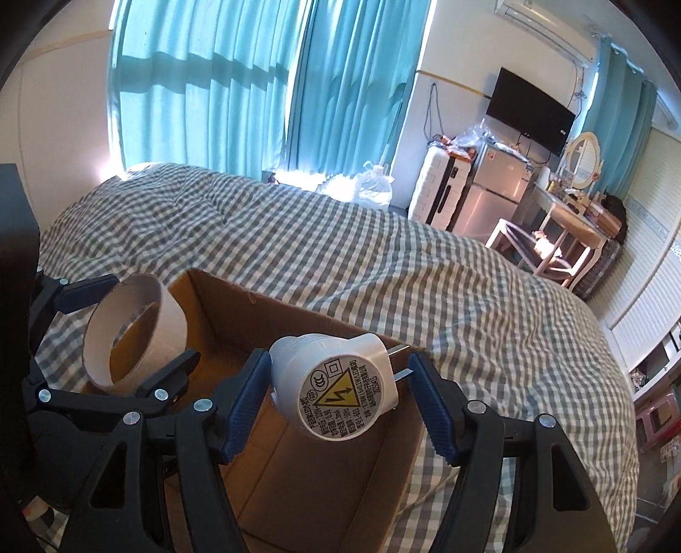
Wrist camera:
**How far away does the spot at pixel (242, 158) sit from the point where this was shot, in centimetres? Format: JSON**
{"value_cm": 143.4}

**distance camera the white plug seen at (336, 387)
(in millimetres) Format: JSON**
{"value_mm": 87}

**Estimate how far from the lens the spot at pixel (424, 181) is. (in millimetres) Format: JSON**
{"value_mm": 1543}

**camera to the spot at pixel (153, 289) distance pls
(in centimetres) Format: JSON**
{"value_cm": 15.5}

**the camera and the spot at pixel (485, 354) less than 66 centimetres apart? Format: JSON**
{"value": true}

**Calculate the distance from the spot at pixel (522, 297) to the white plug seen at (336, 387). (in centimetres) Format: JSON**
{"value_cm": 46.1}

